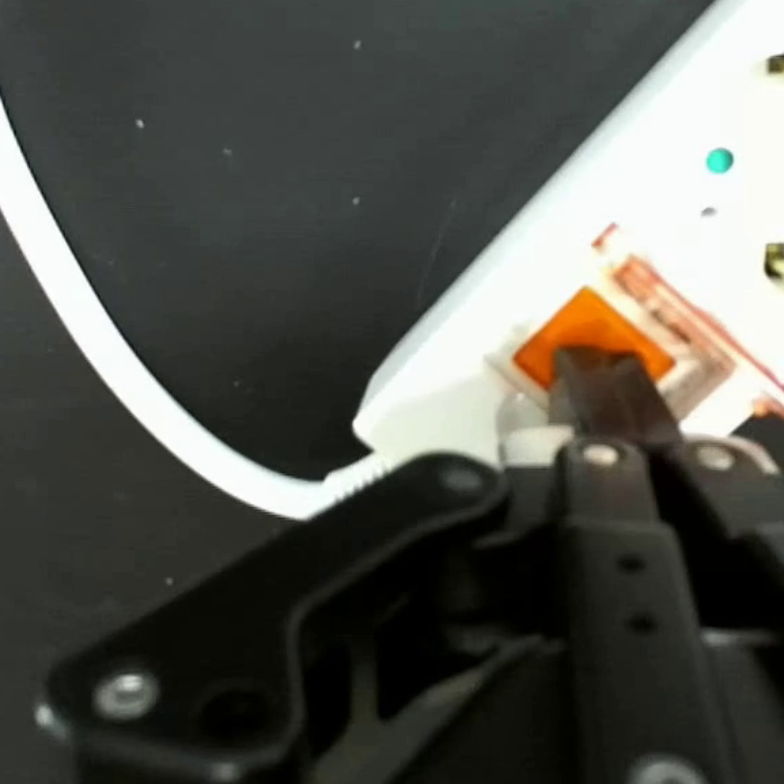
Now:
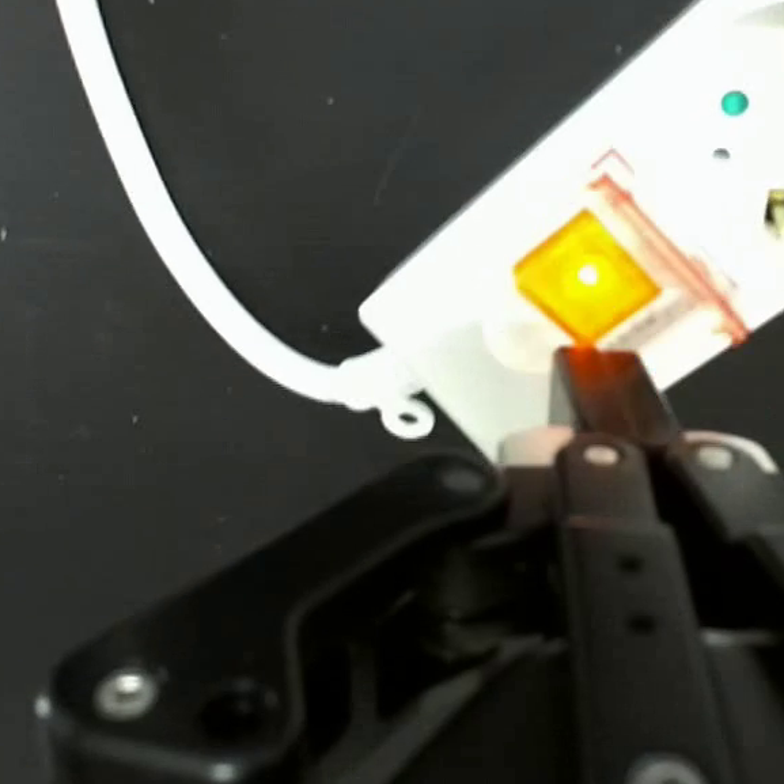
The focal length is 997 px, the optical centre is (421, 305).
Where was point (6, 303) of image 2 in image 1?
[2, 476]
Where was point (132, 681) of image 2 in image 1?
on the gripper
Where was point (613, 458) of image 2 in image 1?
on the gripper
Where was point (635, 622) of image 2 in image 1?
on the gripper
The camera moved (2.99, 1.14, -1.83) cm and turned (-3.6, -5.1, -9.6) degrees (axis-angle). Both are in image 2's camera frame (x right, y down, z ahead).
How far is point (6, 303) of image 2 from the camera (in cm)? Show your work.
In image 1: (2, 476)
Lens distortion: small
Without the rotation = (2, 476) rotated by (3.6, 5.1, 9.6) degrees = (89, 346)
Shift in x = 89 - 6 = 83 px
Pixels from centre = 89 - 421 = -332 px
Depth = (focal length * move right - pixels from centre * move ahead) / shift = (997 * 2.99 - (-332) * (-1.83)) / 83 = (2981.03 - 607.56) / 83 = 2373.47 / 83 = 28.6 cm
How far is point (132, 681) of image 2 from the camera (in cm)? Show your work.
In image 1: it moves with the camera, so can't triangulate
Estimated depth: about 8.7 cm
